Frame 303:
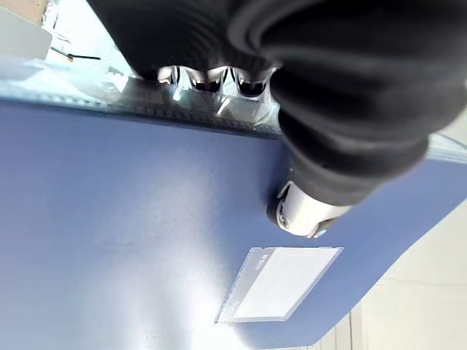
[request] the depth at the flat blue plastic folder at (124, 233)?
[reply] 0.098 m
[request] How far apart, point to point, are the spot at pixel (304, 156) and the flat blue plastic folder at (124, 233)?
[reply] 0.083 m
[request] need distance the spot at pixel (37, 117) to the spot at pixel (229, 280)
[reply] 0.121 m
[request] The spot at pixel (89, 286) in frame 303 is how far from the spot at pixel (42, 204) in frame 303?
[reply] 0.055 m
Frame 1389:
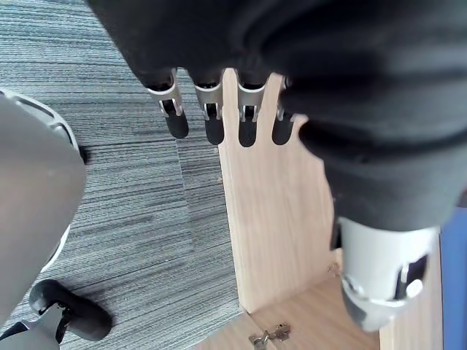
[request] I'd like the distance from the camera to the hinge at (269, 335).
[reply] 0.557 m
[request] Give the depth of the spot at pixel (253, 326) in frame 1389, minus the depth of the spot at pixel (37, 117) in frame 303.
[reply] 0.526 m
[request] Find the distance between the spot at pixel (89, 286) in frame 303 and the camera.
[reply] 0.114 m
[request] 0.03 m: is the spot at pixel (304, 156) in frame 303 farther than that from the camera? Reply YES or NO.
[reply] YES
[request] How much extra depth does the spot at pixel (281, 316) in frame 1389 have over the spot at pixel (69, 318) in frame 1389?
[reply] 0.134 m
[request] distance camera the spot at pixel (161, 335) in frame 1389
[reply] 0.596 m
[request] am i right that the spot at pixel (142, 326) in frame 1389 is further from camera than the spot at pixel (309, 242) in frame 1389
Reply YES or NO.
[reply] NO
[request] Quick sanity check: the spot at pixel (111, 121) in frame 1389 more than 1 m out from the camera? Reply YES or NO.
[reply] NO
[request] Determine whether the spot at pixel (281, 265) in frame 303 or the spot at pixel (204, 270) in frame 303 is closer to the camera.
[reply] The spot at pixel (204, 270) in frame 303
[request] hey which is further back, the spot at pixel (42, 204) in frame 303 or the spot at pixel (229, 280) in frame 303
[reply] The spot at pixel (229, 280) in frame 303
